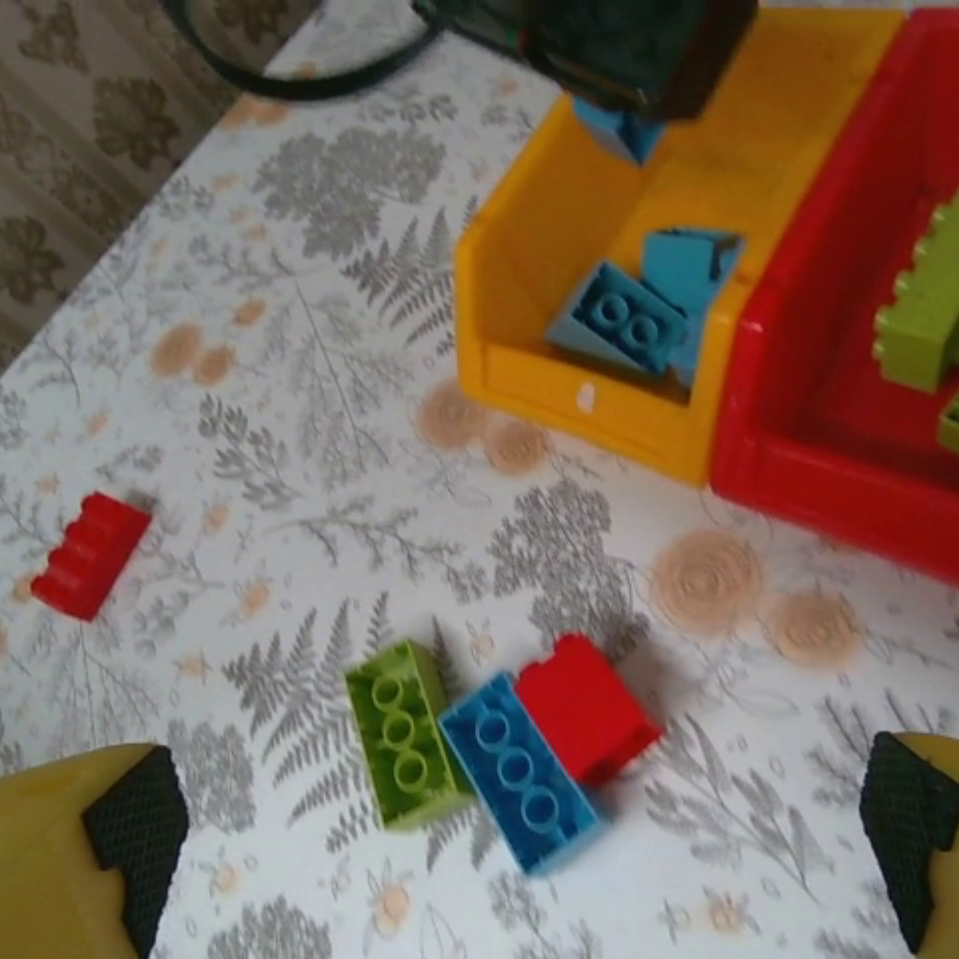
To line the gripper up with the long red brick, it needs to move 0.22 meters left.
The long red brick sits 0.40 meters from the camera.
